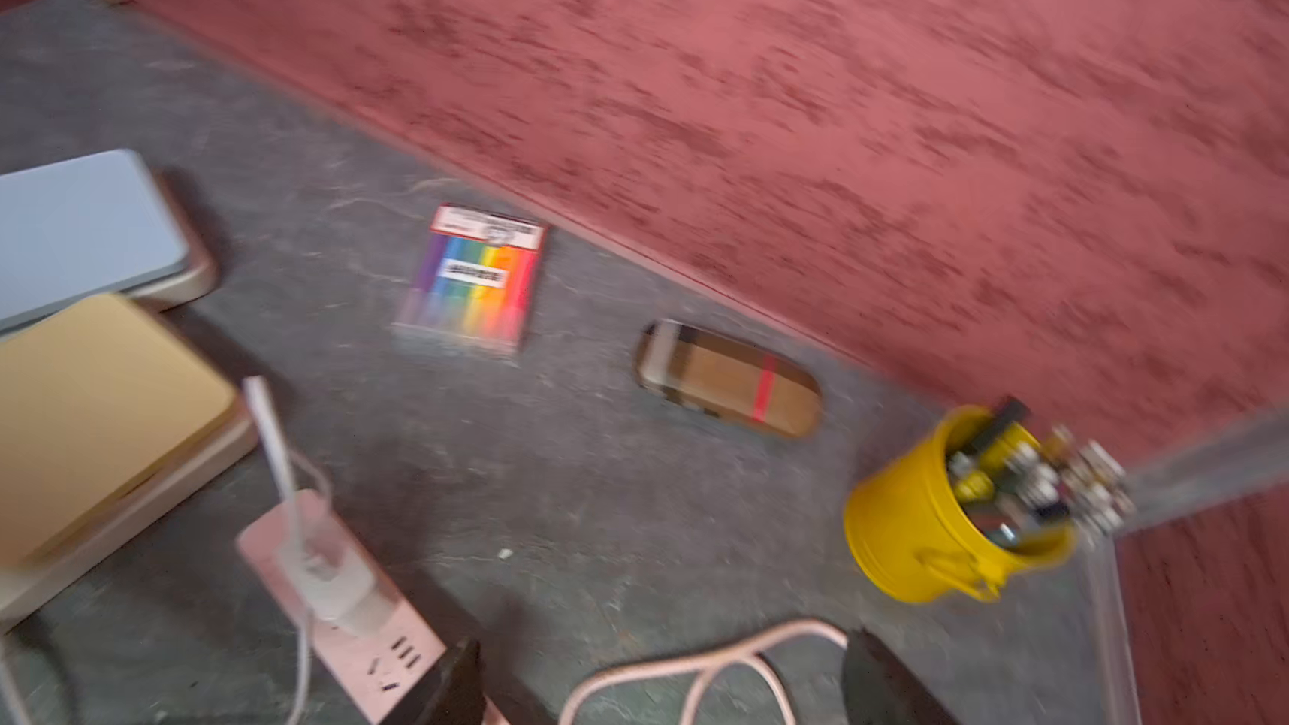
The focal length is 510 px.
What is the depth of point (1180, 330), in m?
0.388
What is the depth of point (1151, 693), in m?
0.432
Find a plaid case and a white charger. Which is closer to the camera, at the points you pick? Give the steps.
Plaid case: pixel (727, 379), depth ≈ 40.9 cm
White charger: pixel (328, 564), depth ≈ 22.8 cm
Compare the depths: 22.8 < 40.9
Closer: white charger
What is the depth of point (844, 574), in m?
0.387
